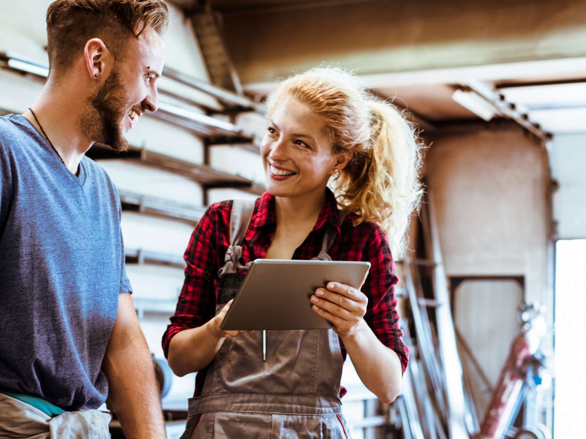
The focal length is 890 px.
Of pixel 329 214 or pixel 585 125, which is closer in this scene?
pixel 329 214

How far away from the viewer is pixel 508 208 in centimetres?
947

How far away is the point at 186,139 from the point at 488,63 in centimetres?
202

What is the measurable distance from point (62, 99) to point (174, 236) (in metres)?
4.29

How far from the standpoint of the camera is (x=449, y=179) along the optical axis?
9.80 m

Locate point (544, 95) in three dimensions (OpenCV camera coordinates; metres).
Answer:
(2.18, -1.08, 7.66)

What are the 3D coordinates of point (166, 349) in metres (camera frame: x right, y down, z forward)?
(-0.27, 0.27, 1.85)

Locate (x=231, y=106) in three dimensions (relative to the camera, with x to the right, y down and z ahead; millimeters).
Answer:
(-435, -797, 6249)

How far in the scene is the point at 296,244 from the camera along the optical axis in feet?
6.31

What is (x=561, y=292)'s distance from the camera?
361 inches

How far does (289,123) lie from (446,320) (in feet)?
25.2

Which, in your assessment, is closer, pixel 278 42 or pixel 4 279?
pixel 4 279

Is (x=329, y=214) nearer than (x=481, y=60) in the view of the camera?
Yes

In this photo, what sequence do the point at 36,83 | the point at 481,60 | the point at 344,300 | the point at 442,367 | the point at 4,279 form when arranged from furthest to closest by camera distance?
the point at 442,367 > the point at 481,60 > the point at 36,83 > the point at 344,300 > the point at 4,279

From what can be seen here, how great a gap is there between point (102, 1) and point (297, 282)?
0.60 metres

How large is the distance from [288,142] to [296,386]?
1.69ft

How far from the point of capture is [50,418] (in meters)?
1.41

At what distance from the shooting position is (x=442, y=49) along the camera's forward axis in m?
5.74

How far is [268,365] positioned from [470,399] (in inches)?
312

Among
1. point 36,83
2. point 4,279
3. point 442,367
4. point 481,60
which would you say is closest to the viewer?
point 4,279

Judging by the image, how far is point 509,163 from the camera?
9.48 meters

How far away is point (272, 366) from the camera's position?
1.79 m

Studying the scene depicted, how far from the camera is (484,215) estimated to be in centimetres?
958
